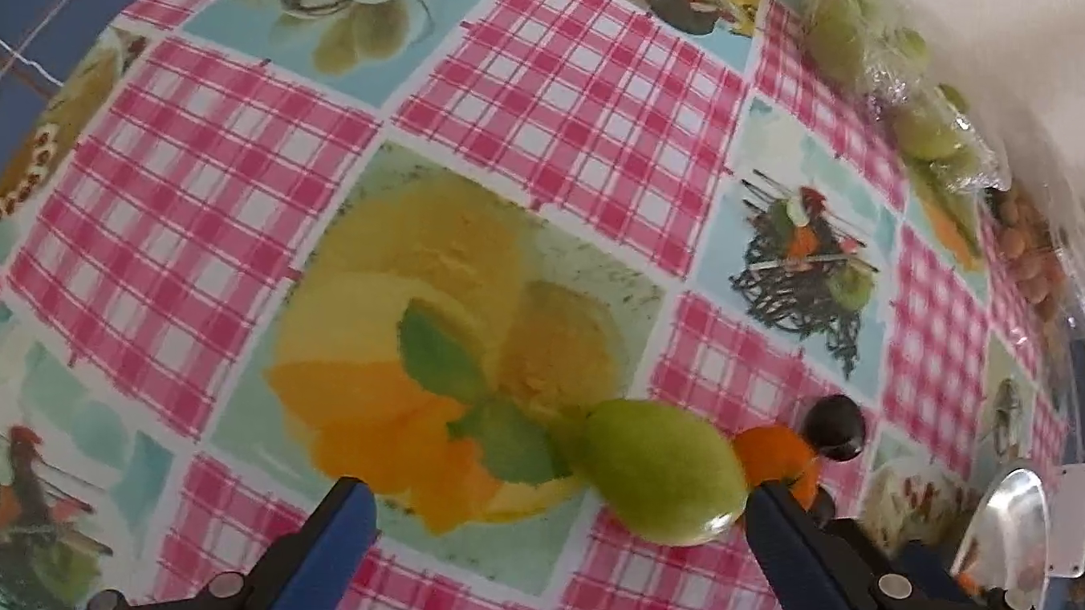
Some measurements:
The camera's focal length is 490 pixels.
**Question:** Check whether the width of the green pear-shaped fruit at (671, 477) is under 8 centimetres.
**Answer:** Yes.

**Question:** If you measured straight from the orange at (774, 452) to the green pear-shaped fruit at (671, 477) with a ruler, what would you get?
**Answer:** 4.3 centimetres.

